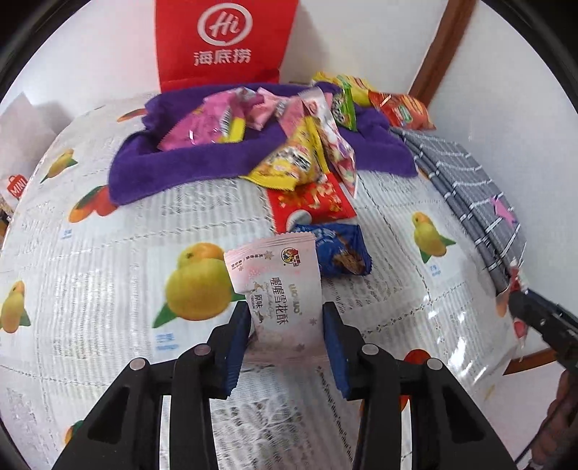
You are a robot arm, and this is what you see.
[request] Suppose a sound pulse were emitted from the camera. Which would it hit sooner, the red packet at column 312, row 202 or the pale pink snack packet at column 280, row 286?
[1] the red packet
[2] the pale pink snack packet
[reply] 2
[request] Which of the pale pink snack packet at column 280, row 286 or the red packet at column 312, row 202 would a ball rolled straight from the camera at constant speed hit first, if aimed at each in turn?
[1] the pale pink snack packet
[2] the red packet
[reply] 1
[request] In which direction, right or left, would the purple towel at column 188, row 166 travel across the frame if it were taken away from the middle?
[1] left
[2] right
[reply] 1
